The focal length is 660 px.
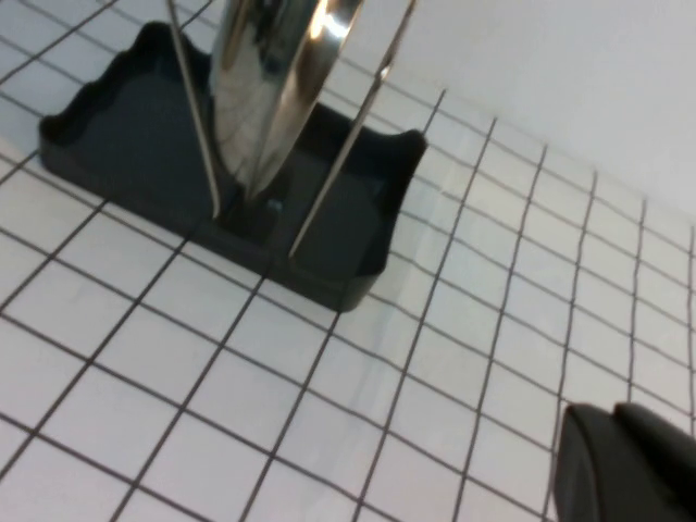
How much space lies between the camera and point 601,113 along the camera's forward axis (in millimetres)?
529

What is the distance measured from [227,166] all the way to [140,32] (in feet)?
0.549

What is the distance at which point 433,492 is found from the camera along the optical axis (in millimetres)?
340

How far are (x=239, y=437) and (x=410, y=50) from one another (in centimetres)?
35.7

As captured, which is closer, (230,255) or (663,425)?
(663,425)

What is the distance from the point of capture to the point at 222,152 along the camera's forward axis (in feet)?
1.053

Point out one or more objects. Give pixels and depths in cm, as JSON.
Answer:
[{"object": "rack", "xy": [131, 124], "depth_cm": 41.0}]

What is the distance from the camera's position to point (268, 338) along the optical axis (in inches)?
13.98

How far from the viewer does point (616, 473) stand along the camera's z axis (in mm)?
90

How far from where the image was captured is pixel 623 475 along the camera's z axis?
8.9 centimetres

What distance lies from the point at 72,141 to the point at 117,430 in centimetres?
17.8

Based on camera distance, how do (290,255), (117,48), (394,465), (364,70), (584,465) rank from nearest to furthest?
(584,465)
(394,465)
(290,255)
(117,48)
(364,70)

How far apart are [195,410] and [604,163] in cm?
40.8

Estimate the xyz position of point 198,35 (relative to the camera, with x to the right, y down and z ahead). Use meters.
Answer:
(-0.108, -0.176, 0.485)

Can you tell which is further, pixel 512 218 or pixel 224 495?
pixel 512 218

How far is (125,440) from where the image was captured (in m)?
0.299

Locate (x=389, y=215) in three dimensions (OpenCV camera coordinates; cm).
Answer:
(2.9, -3.9, 43.2)

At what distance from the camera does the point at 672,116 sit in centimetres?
51.6
